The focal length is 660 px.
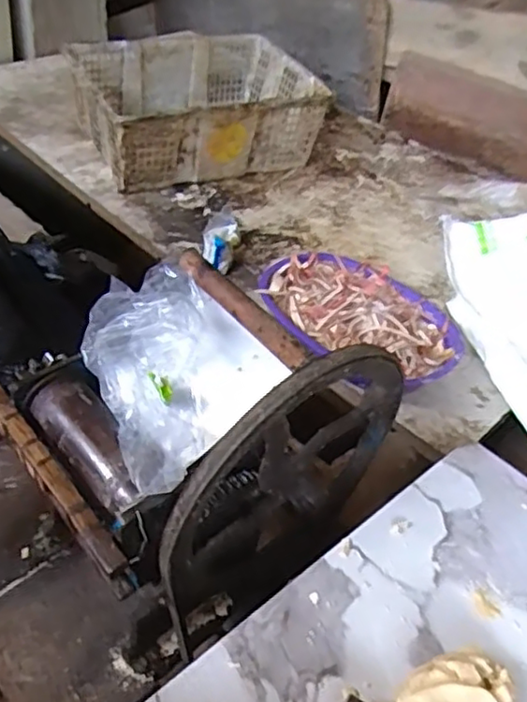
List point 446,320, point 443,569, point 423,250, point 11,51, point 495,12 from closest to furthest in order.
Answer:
point 443,569 < point 446,320 < point 423,250 < point 495,12 < point 11,51

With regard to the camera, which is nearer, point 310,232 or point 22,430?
point 22,430

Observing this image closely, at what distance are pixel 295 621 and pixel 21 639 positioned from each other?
0.33 metres

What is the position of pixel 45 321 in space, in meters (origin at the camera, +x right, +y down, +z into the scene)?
(-0.283, -0.038, 0.834)

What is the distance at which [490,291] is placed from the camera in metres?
1.00

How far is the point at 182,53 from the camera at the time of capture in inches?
56.35

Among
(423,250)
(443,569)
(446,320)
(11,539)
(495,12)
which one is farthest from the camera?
(495,12)

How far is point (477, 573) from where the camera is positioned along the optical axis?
518mm

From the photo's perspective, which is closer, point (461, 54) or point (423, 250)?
point (423, 250)

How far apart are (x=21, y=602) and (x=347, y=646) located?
0.38 meters

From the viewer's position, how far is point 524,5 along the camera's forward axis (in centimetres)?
140.4

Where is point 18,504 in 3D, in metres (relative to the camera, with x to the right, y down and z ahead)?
(-0.285, 0.178, 0.749)

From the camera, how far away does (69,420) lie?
0.55 meters

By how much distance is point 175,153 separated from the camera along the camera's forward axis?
4.103ft

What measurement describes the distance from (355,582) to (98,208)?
36.35 inches

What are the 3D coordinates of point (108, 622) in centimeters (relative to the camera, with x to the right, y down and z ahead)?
(-15.9, 27.8, 66.9)

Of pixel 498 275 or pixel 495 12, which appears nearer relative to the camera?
pixel 498 275

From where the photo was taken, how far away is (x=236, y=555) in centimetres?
57.2

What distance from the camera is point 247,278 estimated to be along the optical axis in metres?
1.12

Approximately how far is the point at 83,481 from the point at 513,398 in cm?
63.0

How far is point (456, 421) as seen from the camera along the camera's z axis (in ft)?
3.04

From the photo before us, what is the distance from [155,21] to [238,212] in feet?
3.91

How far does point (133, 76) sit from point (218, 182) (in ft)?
1.10
